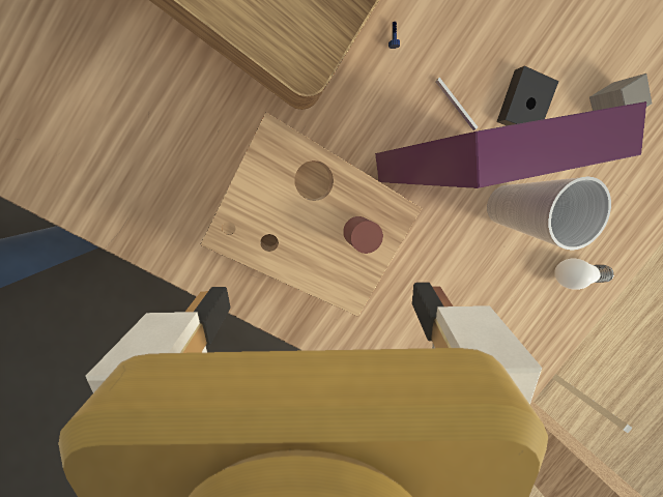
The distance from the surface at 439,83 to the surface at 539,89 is 124 millimetres.
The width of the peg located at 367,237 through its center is 30 millimetres.
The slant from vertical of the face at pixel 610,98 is 0°.
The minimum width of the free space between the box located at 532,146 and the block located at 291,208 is 9 millimetres.
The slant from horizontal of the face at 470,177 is 90°.
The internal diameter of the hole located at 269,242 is 17 millimetres.
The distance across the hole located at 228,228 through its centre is 12 millimetres.
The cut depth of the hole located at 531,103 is 10 millimetres.
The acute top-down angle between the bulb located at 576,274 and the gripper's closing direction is 5°.
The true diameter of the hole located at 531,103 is 13 millimetres.
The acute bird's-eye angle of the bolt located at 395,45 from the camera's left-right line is 87°.
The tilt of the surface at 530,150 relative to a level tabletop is 0°.
